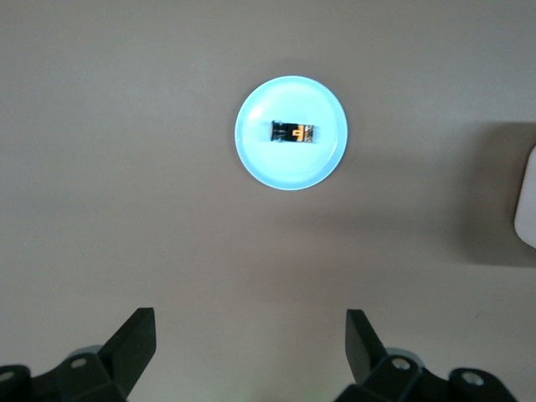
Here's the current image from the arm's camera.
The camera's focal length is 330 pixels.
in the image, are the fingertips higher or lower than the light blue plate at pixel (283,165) In the image, the fingertips appear lower than the light blue plate at pixel (283,165).
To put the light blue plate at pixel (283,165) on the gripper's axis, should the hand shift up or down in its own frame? To aim directly at the light blue plate at pixel (283,165), the end effector must shift, in its own frame, up.
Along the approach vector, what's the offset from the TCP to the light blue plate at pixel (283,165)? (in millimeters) About 409 millimeters along the axis.
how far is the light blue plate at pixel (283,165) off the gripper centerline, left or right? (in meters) Roughly 0.032 meters to the right for the light blue plate at pixel (283,165).
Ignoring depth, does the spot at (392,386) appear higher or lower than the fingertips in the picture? The spot at (392,386) is lower in the picture.
